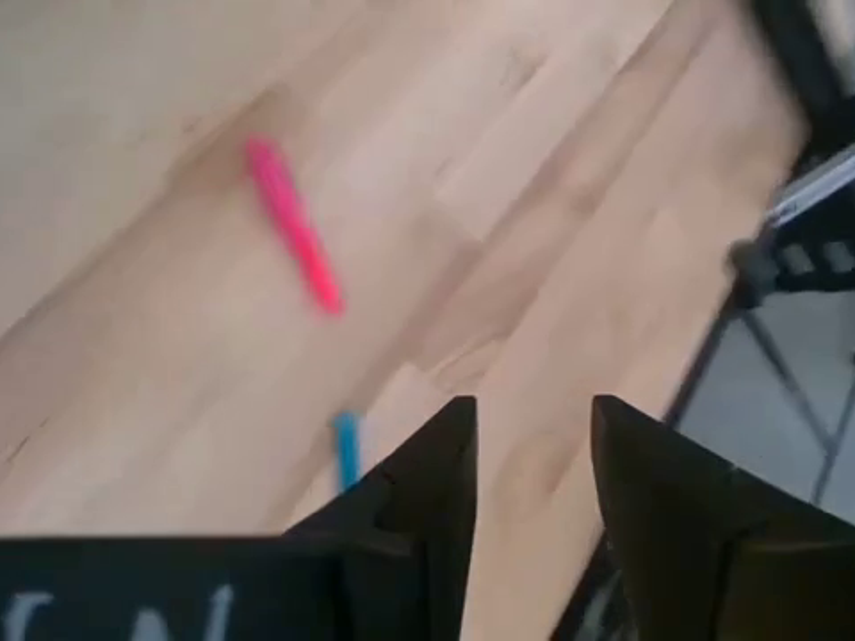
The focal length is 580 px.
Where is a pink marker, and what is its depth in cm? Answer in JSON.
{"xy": [264, 161], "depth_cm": 26.8}
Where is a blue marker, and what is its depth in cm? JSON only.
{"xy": [344, 421], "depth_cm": 29.3}
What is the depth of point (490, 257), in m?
0.347
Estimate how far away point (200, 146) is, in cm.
25.7
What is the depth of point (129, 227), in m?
0.242
